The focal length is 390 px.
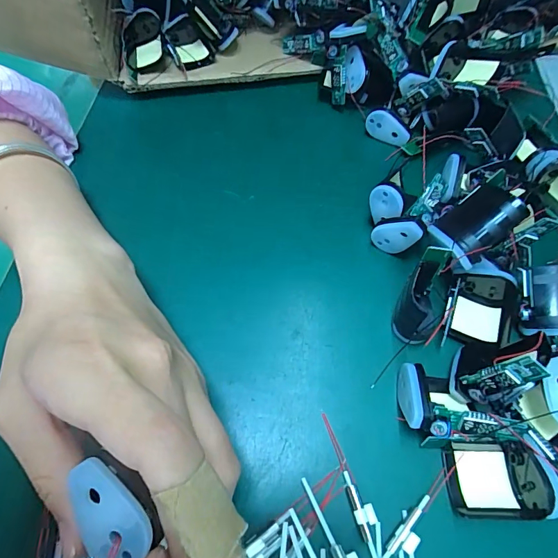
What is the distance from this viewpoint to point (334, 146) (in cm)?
31.7

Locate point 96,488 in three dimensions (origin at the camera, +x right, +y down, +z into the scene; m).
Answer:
(-0.059, 0.067, 0.125)

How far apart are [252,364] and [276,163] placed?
167 millimetres

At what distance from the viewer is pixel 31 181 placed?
22.5 cm

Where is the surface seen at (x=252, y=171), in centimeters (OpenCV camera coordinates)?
(-2.1, -8.6, 30.8)

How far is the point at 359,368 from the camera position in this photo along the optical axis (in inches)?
8.69

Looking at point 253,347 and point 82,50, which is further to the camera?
point 82,50

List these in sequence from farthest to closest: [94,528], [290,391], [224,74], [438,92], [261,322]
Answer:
[224,74], [438,92], [261,322], [290,391], [94,528]

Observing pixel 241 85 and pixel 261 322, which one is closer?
pixel 261 322

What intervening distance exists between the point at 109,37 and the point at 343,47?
188 mm

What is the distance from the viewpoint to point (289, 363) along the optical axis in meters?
0.225

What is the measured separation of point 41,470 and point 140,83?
30.2 cm

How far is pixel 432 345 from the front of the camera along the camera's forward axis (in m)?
0.226

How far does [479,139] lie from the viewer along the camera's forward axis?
267 mm

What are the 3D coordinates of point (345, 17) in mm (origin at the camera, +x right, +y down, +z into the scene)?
(53, -206, 306)

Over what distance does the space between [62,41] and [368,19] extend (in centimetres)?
23.6

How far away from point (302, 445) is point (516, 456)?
4.09 inches

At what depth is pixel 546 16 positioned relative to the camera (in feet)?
1.161

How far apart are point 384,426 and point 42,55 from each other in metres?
0.375

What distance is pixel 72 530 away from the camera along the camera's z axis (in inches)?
4.93

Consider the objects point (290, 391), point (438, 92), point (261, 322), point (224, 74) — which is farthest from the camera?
point (224, 74)

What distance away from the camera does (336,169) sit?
305 millimetres

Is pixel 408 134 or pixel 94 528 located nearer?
pixel 94 528
